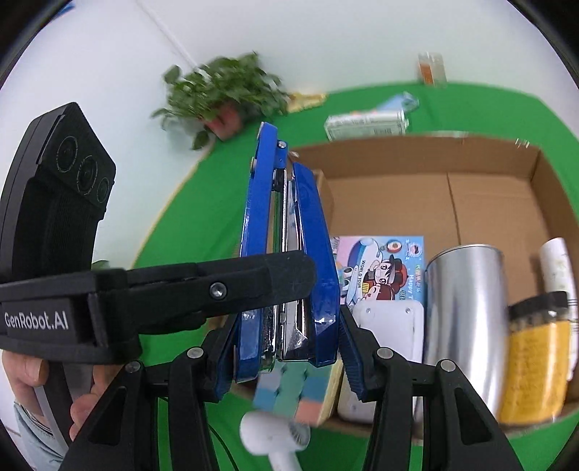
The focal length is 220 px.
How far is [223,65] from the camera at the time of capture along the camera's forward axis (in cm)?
56.3

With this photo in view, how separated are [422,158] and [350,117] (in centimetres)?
23.4

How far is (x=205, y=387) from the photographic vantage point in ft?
0.211

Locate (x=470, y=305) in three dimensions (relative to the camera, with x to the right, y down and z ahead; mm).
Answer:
(160, 48, 145)

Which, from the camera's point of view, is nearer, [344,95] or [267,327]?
[267,327]

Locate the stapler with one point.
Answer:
(290,254)

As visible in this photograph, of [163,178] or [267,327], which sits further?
[163,178]

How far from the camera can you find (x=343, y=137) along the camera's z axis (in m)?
0.466

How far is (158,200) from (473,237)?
90.4 cm

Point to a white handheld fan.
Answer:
(275, 438)

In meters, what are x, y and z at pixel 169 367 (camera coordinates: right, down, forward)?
(-0.046, 0.044, 0.068)

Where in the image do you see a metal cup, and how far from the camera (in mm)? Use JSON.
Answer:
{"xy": [463, 319], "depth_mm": 144}

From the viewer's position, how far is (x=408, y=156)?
30.8cm

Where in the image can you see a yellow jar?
(536, 362)

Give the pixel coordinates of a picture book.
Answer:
(384, 268)

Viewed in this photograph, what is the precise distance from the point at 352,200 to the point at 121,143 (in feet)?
2.504

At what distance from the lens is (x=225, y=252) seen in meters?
0.445

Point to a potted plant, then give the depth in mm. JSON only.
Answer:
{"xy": [224, 94], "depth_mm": 599}

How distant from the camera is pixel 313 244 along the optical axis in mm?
126

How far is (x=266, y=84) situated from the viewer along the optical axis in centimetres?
68.5

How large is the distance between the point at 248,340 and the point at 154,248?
66.3 cm

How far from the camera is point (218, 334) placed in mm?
93

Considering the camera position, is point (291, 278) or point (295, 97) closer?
point (291, 278)
